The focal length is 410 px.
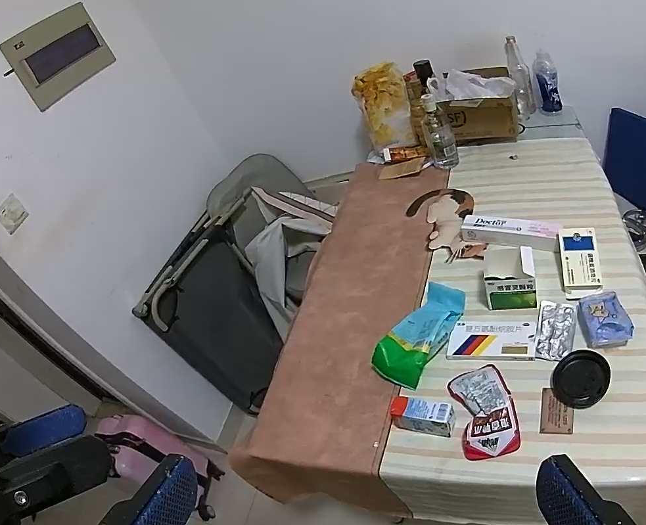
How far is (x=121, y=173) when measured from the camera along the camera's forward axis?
1285 mm

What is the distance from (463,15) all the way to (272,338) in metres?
1.400

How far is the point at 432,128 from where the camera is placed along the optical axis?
1.016m

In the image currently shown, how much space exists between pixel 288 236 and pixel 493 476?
1.179m

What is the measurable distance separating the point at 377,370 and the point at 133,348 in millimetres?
973

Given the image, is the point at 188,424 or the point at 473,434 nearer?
the point at 473,434

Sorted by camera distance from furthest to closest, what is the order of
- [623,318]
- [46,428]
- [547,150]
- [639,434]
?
[547,150], [623,318], [639,434], [46,428]

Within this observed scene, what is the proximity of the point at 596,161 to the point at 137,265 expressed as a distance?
1.430 meters

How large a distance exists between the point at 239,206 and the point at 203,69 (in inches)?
23.20

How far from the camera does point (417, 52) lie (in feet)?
3.868

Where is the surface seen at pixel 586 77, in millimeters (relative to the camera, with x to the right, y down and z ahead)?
(800, -644, 1006)

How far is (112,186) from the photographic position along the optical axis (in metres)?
1.250

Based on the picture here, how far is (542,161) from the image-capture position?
918mm

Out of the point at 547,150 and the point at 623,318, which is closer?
the point at 623,318

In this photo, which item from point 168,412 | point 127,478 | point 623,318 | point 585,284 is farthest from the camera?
point 168,412

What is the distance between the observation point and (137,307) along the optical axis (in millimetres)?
1274

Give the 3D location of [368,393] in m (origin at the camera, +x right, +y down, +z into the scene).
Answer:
(0.074, 0.215, 0.642)

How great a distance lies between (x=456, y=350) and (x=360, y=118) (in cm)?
105.9

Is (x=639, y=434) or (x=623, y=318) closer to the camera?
(x=639, y=434)

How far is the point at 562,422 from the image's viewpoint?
458mm

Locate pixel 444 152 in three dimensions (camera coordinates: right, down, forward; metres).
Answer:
(0.317, -0.306, 1.038)

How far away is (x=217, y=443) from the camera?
5.050 feet

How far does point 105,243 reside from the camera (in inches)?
47.81
